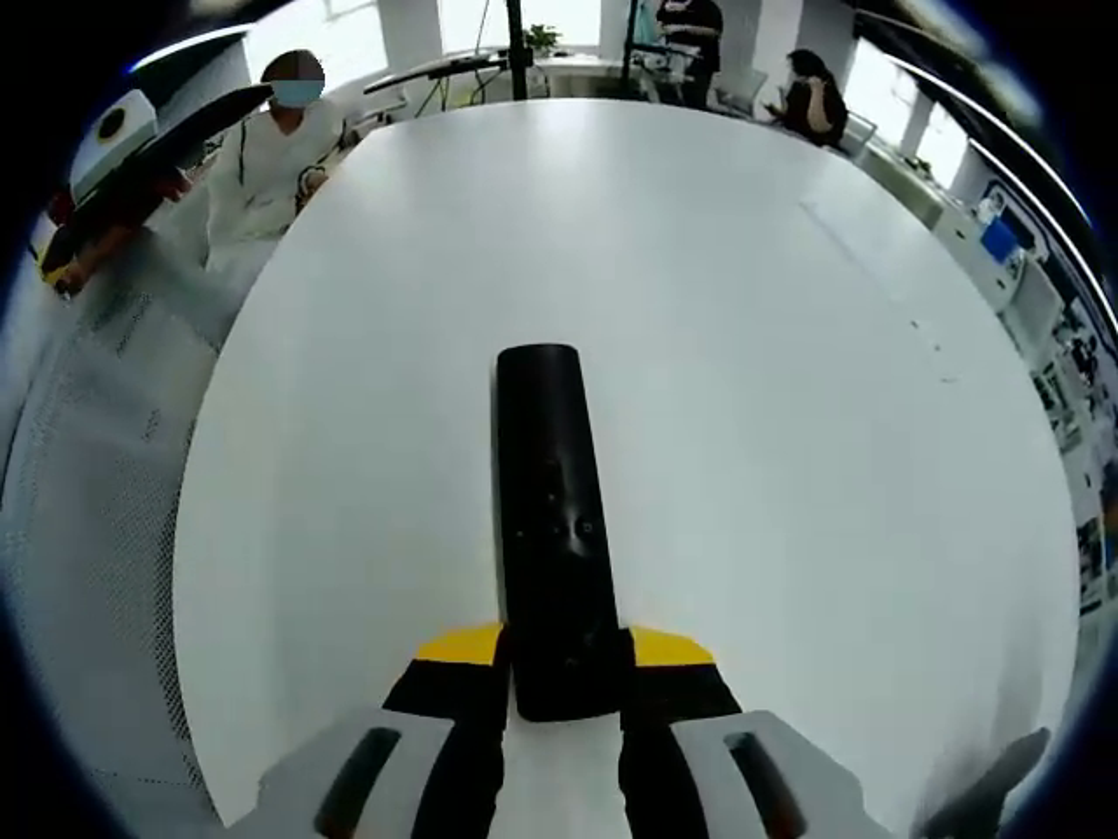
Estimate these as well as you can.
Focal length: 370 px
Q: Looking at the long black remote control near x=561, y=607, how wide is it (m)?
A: Probably around 0.036 metres.
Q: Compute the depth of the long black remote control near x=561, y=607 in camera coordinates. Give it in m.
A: Roughly 0.109 metres.
